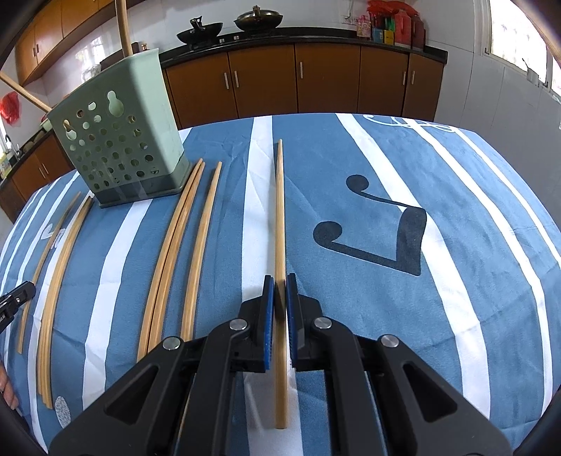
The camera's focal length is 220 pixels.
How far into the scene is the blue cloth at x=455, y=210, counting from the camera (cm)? around 16.3 cm
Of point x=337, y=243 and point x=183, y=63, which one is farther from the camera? point x=183, y=63
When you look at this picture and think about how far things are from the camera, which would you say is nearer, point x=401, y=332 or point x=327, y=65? point x=401, y=332
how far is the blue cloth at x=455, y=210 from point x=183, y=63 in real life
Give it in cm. around 137.4 cm
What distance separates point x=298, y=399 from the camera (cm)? around 8.7 cm
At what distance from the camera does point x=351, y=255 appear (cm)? around 14.2 cm
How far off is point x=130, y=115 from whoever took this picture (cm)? around 13.0 cm
